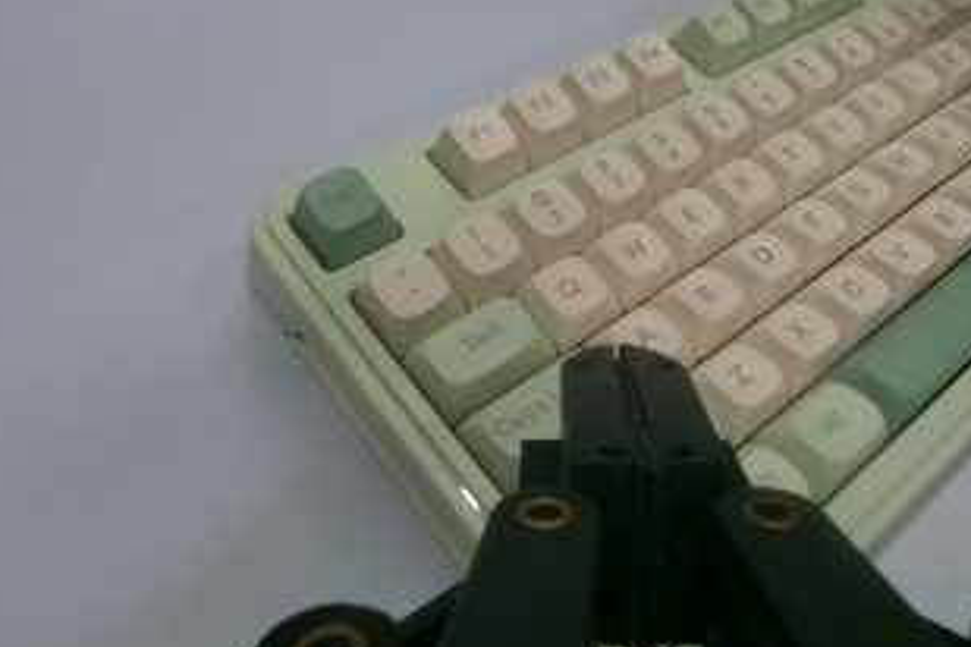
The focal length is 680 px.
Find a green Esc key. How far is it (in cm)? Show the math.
Position in the image: (340, 218)
Endpoints: (316, 181), (364, 254)
Size in the image = √((364 − 316)² + (254 − 181)²) = 87 px
True size ≈ 1.9 cm
Depth = focal length × true size / size in the image = 680 × 1.9 / 87 = 14.9 cm
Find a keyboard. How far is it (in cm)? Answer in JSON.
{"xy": [837, 190], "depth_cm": 17.0}
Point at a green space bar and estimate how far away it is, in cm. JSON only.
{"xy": [928, 340], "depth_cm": 14.8}
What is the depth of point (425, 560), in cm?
14.4
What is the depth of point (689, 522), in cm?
7.5
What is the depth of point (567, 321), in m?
0.14
